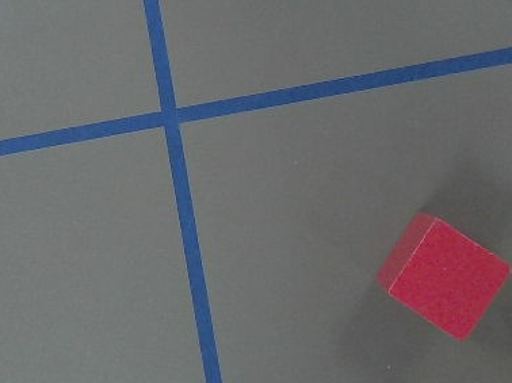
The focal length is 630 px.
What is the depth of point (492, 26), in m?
0.40
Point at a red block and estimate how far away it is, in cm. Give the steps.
Pixel: (438, 272)
Edge pixels: (418, 312), (467, 237)
Size in the image = sqrt((467 - 418)^2 + (312 - 237)^2) = 90 px
Physical size: about 4.9 cm
Distance = focal length * physical size / size in the image = 630 * 4.9 / 90 = 34.3 cm
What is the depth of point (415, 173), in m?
0.40
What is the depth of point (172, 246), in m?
0.41
